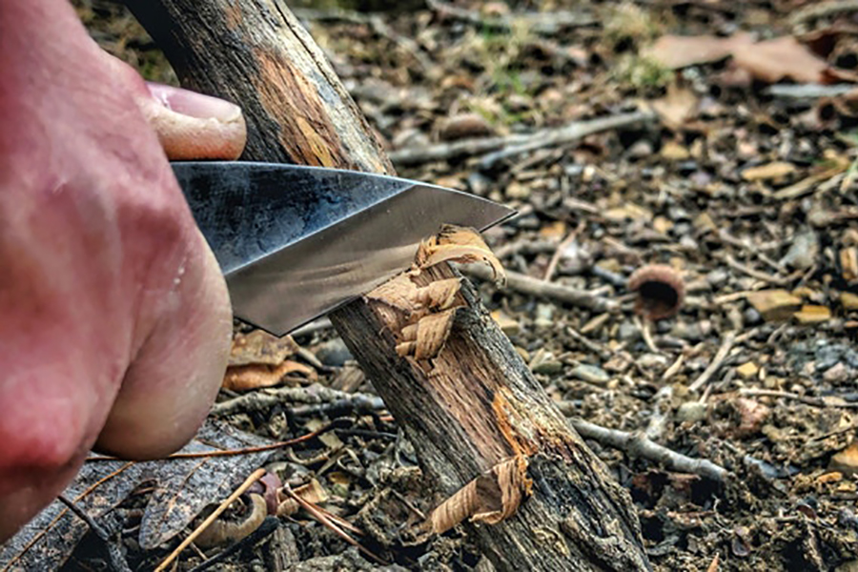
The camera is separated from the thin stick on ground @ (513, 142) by 505mm.
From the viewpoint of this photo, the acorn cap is 419mm away.
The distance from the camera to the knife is 288mm.
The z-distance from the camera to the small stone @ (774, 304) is 408mm.
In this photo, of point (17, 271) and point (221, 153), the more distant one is point (221, 153).
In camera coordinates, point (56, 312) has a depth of 241mm.
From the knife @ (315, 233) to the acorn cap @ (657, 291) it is 156mm.
